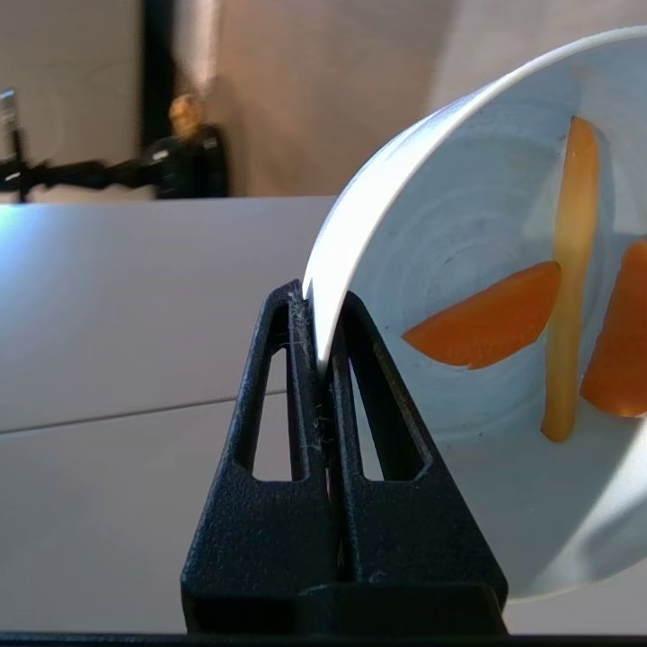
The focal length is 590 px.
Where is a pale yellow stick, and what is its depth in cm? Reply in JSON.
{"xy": [578, 203], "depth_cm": 16.7}
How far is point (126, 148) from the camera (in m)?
2.09
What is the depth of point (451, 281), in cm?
17.9
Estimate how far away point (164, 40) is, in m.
2.05
